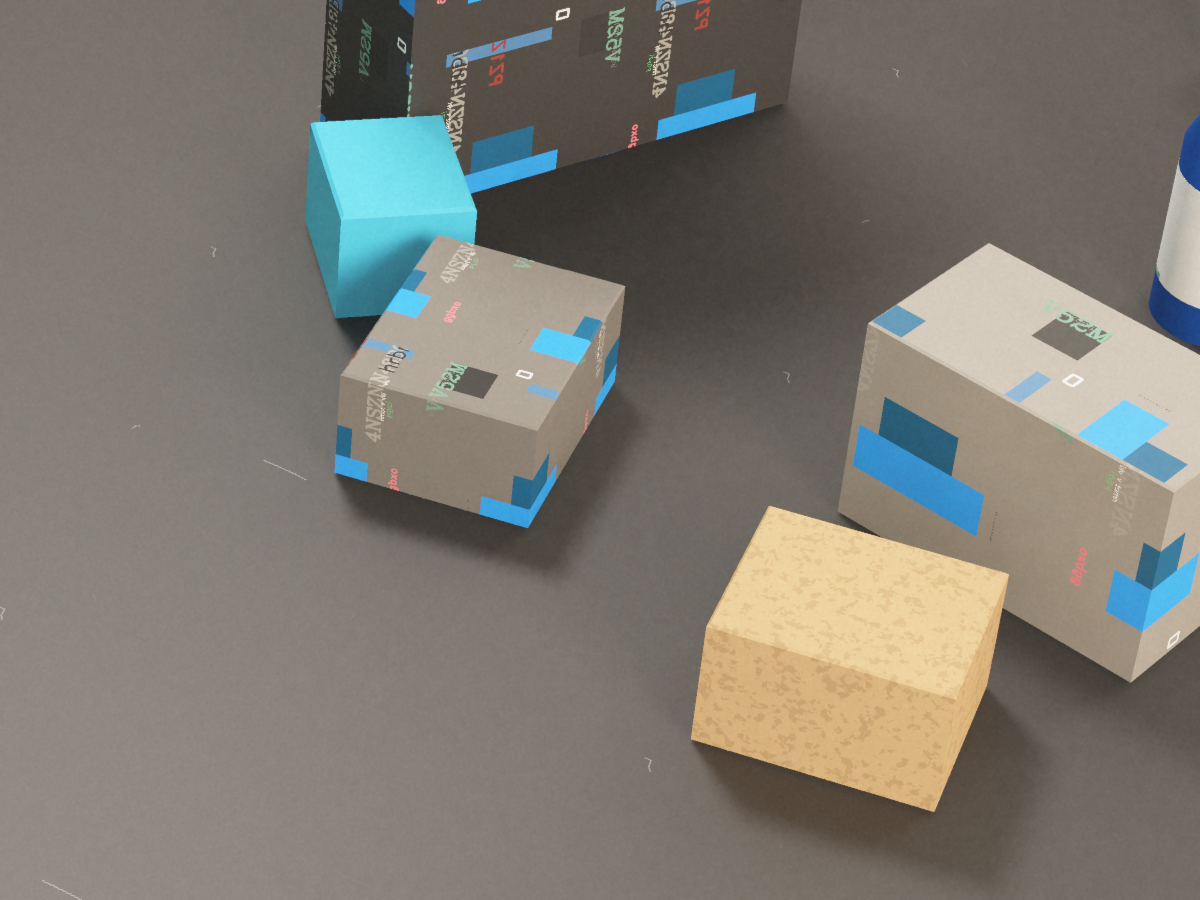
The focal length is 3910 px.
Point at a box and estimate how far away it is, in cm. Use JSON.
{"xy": [1037, 453], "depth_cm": 118.1}
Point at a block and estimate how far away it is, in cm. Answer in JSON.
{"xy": [381, 205], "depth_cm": 129.0}
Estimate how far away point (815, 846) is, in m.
1.128
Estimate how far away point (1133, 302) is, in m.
1.358
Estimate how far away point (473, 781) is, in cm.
113.7
